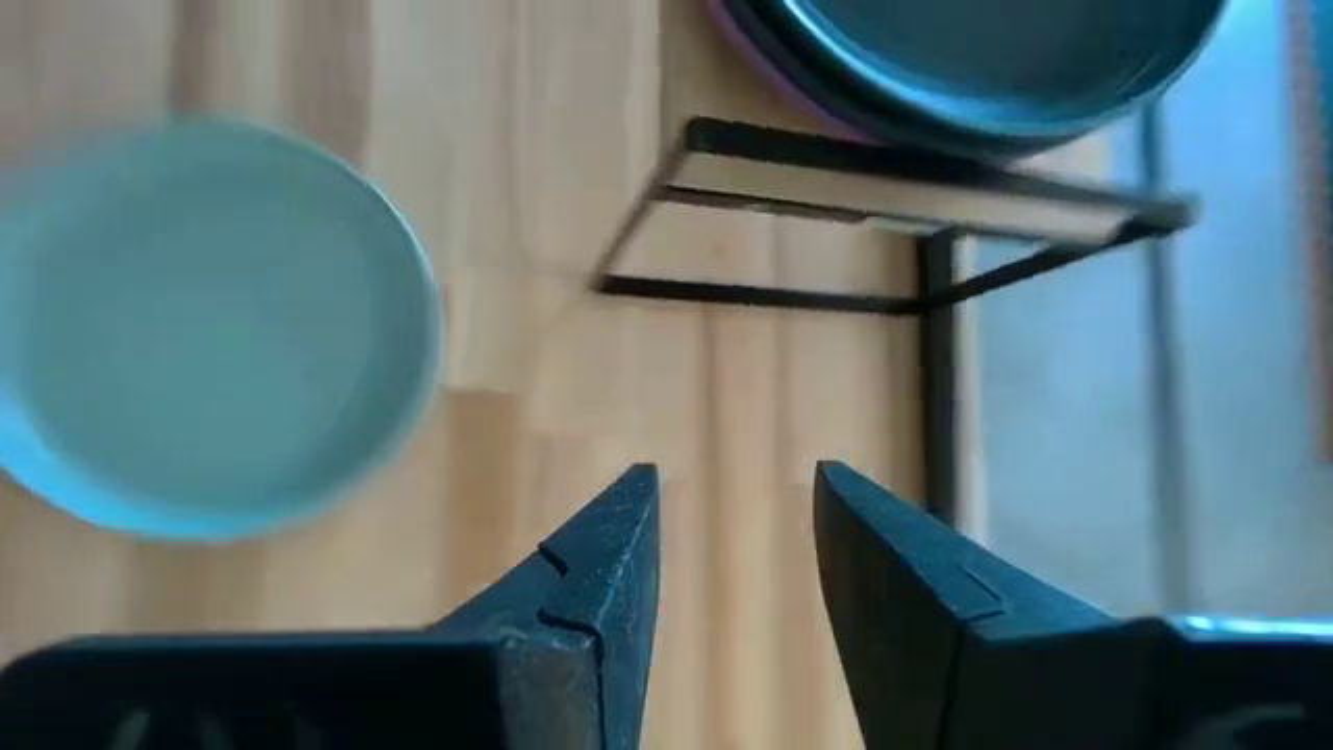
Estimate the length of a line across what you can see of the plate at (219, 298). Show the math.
Actual size ≈ 18.7 cm
Edge pixels: (220, 121), (220, 538)
Size in pixels = 538 − 121 = 417 px
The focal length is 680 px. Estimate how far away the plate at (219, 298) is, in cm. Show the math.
Distance = focal length × actual size ÷ size in pixels = 680 × 18.7 ÷ 417 = 30.5 cm
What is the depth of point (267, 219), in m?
0.320
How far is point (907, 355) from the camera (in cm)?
42.0
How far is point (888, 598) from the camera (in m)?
0.077
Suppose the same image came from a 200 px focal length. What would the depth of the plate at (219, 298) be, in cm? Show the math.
Distance = focal length × actual size ÷ size in pixels = 200 × 18.7 ÷ 417 = 9.0 cm
